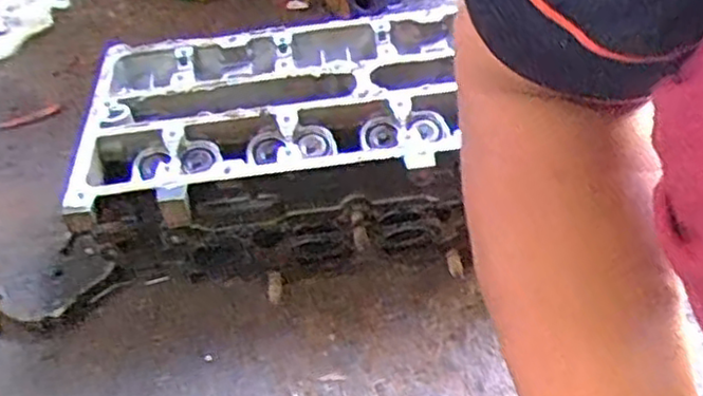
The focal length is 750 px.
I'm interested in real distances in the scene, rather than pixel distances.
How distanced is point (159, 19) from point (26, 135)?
0.898 feet

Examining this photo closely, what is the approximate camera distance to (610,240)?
29.3cm

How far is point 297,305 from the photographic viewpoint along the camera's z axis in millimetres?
581

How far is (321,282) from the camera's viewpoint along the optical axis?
589 mm

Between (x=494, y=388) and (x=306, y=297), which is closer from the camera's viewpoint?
(x=494, y=388)

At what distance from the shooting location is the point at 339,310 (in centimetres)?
57.9

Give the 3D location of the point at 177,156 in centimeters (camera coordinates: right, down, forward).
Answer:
(-13.1, -3.1, 56.3)

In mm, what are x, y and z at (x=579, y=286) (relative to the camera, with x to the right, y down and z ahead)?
(90, 35, 296)

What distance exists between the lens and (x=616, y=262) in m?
0.293

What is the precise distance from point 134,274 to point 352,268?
0.584 ft

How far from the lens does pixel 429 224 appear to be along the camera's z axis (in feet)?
1.886

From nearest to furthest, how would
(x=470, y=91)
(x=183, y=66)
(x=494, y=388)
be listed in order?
(x=470, y=91) < (x=494, y=388) < (x=183, y=66)

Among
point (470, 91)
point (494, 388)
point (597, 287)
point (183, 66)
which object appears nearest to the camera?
point (597, 287)

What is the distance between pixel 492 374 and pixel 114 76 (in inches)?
15.77

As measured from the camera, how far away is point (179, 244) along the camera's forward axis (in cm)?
57.0

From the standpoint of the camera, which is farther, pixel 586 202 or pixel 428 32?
pixel 428 32

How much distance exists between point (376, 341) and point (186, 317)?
15.0 cm

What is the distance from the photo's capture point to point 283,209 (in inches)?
22.37

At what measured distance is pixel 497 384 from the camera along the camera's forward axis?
518mm

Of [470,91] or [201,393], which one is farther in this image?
[201,393]

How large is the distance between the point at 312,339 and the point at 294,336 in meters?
0.014

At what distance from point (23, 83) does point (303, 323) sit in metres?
0.524

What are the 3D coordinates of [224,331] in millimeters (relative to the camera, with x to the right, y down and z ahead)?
(-96, 100, 571)
